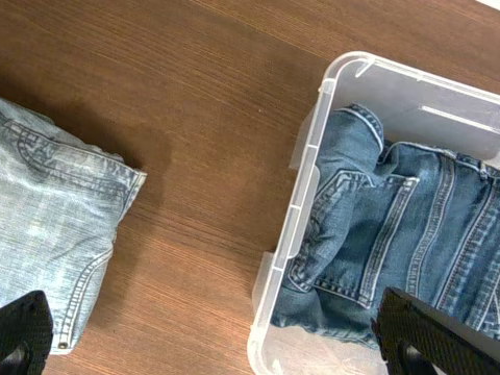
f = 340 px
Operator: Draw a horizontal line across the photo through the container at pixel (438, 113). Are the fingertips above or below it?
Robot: below
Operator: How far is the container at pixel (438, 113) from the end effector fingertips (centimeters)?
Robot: 31.5
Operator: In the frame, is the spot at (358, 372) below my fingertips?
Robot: yes
